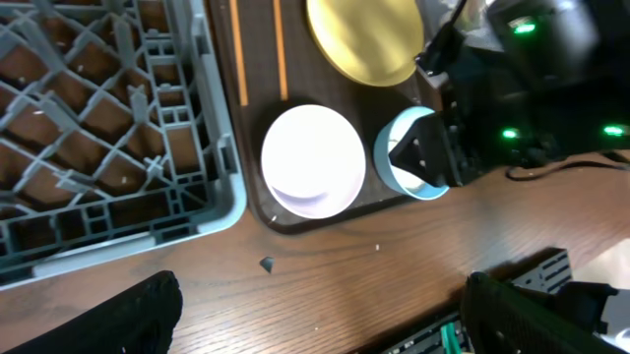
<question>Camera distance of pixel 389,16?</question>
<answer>Approx. 45.4 centimeters</answer>
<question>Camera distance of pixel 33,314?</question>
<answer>Approx. 26.1 centimeters</answer>
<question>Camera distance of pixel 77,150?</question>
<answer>Approx. 27.7 centimeters</answer>
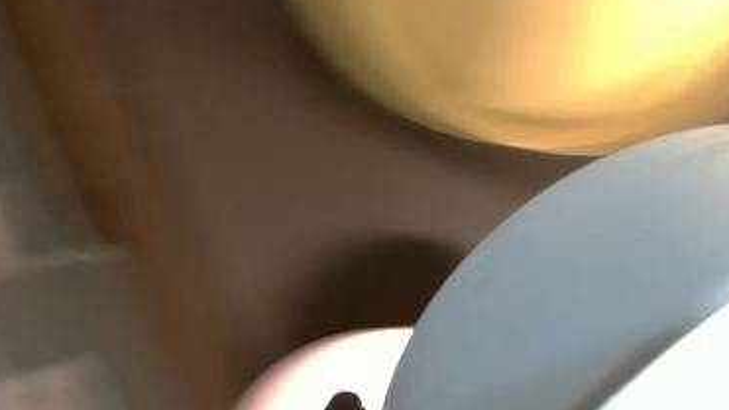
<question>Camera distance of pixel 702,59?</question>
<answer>Approx. 25.3 centimeters</answer>
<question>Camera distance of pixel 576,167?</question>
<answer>Approx. 26.3 centimeters</answer>
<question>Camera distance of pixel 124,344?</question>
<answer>Approx. 28.0 centimeters</answer>
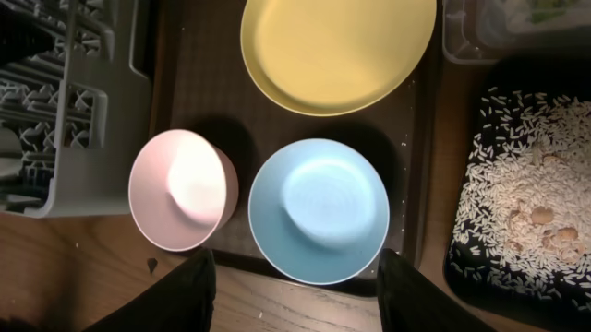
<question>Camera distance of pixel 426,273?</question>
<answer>Approx. 26.0 centimeters</answer>
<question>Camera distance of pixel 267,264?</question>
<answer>Approx. 30.9 centimeters</answer>
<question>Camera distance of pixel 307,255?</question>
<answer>Approx. 27.9 centimeters</answer>
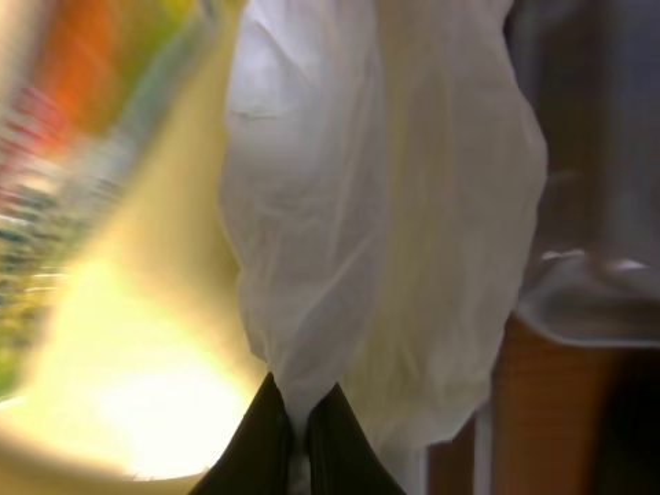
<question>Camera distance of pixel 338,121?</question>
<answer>Approx. 11.3 centimeters</answer>
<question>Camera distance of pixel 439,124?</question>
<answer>Approx. 11.7 centimeters</answer>
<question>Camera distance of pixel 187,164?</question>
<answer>Approx. 11.5 centimeters</answer>
